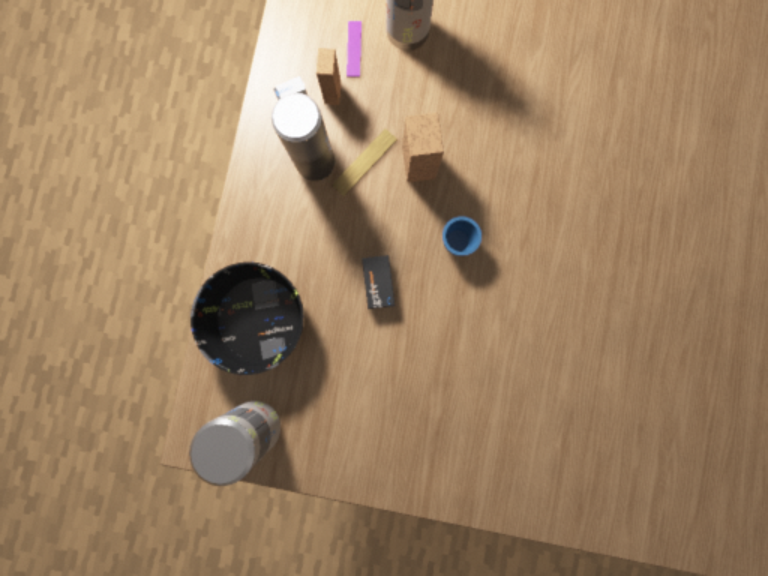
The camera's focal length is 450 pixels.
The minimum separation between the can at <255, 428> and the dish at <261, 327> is 0.037 m.
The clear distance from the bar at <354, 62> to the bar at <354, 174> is 0.081 m.
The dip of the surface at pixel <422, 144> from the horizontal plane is 0°.
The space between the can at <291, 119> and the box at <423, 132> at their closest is 0.091 m.
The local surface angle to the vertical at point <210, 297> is 14°.
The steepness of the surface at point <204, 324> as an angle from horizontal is 76°.
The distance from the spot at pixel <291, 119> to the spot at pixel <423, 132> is 0.147 m.
